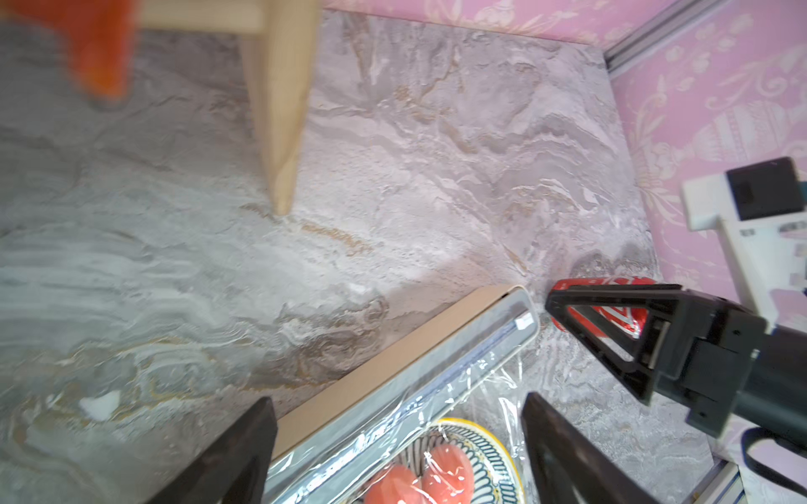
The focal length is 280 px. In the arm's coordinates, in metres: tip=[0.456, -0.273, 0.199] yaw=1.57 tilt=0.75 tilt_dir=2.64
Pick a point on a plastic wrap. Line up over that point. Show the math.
Plastic wrap: pixel (385, 434)
Going straight down, the gripper lands at: (319, 339)
Error right in the picture ≈ 0.041 m
Error up in the picture ≈ -0.060 m
Picture right, in the arm's axes = (cos(yaw), sin(yaw)) = (cos(1.57), sin(1.57)) = (0.001, 1.000)
Picture up, in the arm's axes = (-sin(yaw), cos(yaw)) = (-1.000, 0.001)
Move = error right * picture right + error up * picture up = 0.041 * (0.001, 1.000) + (-0.060) * (-1.000, 0.001) = (0.060, 0.041) m
New position = tip + move = (0.456, -0.273) + (0.060, 0.041) = (0.516, -0.232) m
Length of the move = sqrt(0.060^2 + 0.041^2) = 0.073 m
Already lined up (within 0.02 m)? 0.073 >= 0.02, so no
